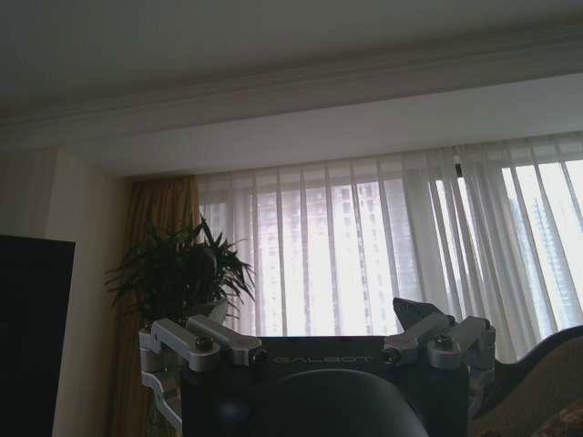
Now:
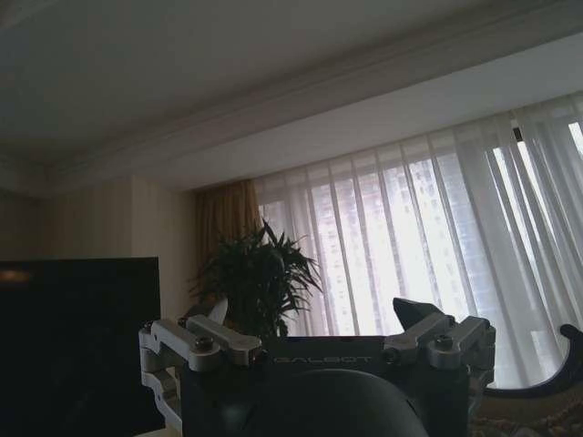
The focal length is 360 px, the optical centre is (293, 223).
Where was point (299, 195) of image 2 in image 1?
[243, 199]
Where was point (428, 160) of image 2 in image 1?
[375, 183]
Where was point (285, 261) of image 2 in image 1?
[219, 262]
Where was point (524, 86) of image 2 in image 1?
[469, 123]
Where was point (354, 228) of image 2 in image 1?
[295, 239]
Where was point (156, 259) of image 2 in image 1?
[73, 244]
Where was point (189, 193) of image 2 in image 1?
[125, 180]
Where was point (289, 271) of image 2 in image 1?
[221, 274]
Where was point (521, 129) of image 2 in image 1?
[462, 166]
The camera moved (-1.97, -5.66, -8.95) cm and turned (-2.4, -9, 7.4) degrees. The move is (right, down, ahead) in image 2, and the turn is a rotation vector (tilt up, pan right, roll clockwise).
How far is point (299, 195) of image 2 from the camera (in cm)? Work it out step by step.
In image 1: (243, 199)
Lens distortion: small
Without the rotation = (243, 199) rotated by (2.4, 9, -7.4) degrees = (296, 187)
Disparity in y = 187 - 195 = -8 px, too small to triangulate
Depth: about 290.5 cm
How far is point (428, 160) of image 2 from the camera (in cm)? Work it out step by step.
In image 1: (375, 183)
Lens distortion: small
Without the rotation = (375, 183) rotated by (2.4, 9, -7.4) degrees = (430, 151)
Disparity in y = 151 - 160 = -9 px, too small to triangulate
Depth: about 261.0 cm
